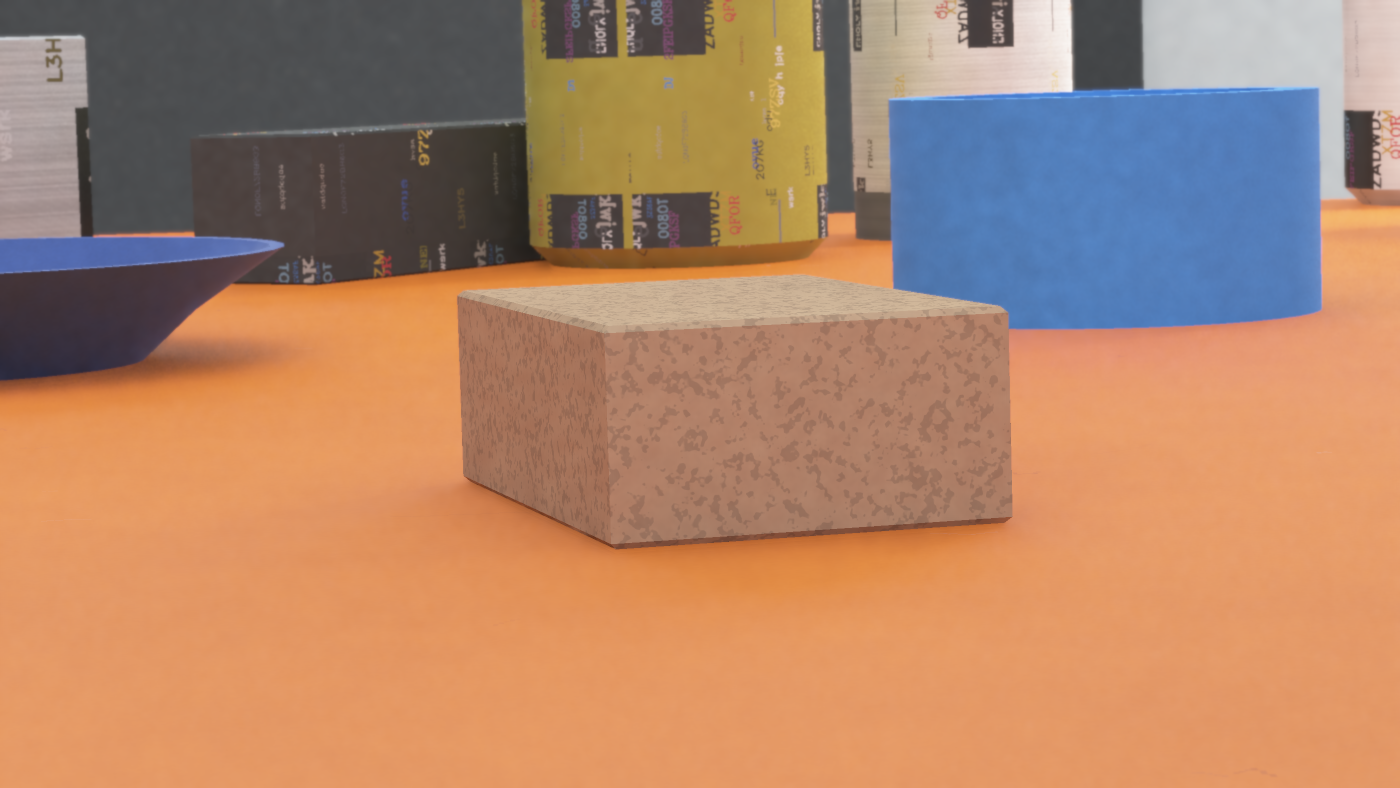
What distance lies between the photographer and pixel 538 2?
102.2 cm

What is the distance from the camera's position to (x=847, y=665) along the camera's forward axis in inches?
13.92

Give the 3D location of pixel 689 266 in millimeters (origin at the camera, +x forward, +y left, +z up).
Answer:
(1013, 3, 35)

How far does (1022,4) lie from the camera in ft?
3.638

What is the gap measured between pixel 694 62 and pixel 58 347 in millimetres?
330

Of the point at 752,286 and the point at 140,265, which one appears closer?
the point at 752,286

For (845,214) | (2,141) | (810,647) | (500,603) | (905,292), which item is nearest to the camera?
(810,647)

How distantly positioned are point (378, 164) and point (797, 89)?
4.69 inches

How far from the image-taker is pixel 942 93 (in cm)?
110.8

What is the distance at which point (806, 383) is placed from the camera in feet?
1.461

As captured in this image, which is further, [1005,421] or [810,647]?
[1005,421]

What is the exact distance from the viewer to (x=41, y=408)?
648 millimetres

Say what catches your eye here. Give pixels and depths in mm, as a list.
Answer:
- box (736,408): 443 mm

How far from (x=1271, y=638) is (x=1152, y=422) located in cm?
20.9

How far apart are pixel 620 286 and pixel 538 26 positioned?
0.520 m

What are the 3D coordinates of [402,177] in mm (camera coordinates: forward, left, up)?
(1011, 83, 60)

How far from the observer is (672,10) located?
1.001 m

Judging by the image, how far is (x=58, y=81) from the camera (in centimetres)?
104.7
